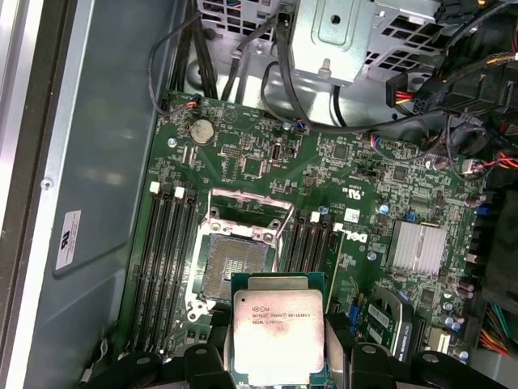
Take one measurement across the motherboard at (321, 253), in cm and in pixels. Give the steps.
Physical size ~ 29.9 cm
Endpoints: (138, 220), (460, 278)
Size in pixels = sqrt((460 - 138)**2 + (278 - 220)**2) = 327 px
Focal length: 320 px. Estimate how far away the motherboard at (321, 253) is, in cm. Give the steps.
Distance from the camera = focal length * physical size / size in pixels = 320 * 29.9 / 327 = 29.3 cm
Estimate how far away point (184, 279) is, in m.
0.281
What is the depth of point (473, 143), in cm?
29.1
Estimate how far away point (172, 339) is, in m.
0.283
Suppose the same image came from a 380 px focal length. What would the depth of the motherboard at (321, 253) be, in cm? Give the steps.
Distance from the camera = focal length * physical size / size in pixels = 380 * 29.9 / 327 = 34.7 cm
